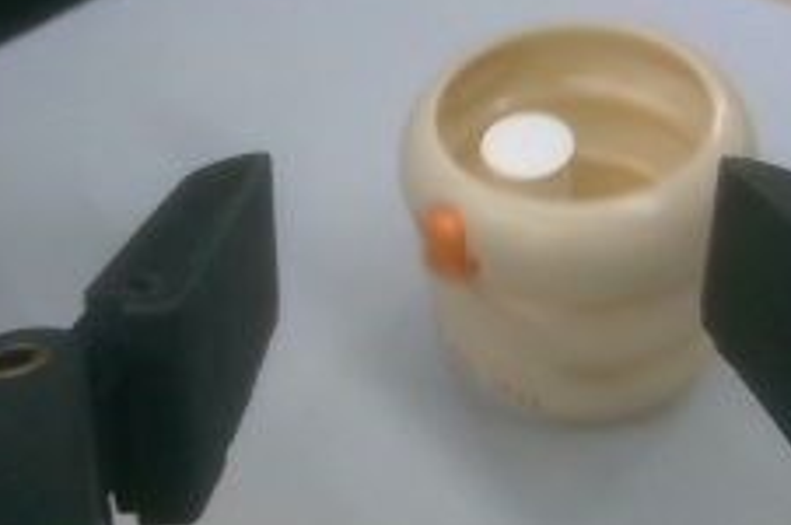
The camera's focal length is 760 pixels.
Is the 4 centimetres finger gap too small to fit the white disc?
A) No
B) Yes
A)
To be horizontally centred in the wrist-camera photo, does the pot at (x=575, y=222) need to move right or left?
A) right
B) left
B)
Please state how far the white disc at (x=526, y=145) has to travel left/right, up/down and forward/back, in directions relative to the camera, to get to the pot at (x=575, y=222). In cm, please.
0.8 centimetres right, 1.9 centimetres down, 3.1 centimetres back
